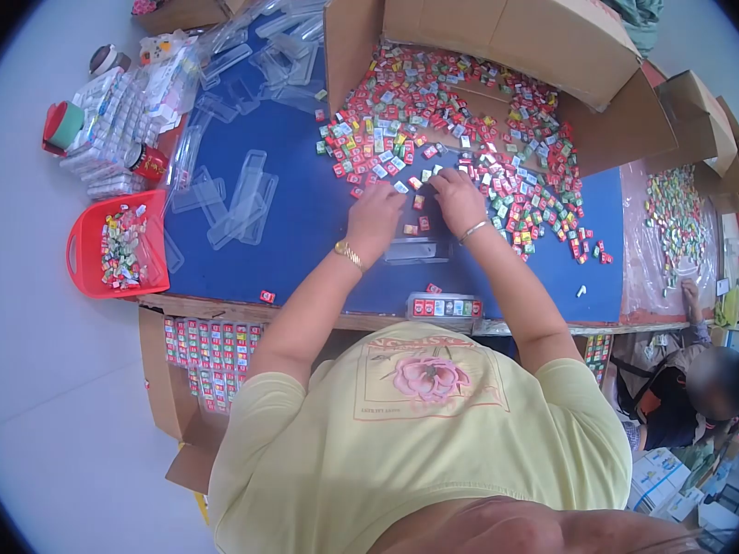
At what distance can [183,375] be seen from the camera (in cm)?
70.5

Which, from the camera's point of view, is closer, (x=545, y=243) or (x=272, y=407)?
(x=272, y=407)

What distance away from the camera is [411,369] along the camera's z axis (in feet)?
0.93

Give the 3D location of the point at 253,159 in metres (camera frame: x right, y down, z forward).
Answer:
(-0.226, -0.227, 0.488)

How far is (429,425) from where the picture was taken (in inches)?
8.22

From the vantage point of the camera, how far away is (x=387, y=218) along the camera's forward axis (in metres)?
0.42

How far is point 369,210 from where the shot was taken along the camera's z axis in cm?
42.6

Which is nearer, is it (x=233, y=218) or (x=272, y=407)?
(x=272, y=407)

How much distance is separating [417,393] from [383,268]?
0.29 metres

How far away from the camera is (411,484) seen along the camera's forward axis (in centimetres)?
15.8

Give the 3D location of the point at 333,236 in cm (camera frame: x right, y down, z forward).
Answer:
(-6.4, -7.3, 50.7)

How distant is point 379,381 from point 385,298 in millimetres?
262

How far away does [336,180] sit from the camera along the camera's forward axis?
500mm

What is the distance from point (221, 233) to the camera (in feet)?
1.63

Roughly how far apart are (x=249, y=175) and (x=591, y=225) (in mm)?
756

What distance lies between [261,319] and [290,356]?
6.79 inches

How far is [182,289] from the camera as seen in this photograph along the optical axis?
0.50m

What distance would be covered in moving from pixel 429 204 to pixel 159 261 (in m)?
0.57

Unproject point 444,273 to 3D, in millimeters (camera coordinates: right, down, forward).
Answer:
(142, -6, 528)

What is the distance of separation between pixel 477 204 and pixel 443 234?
4.30 inches
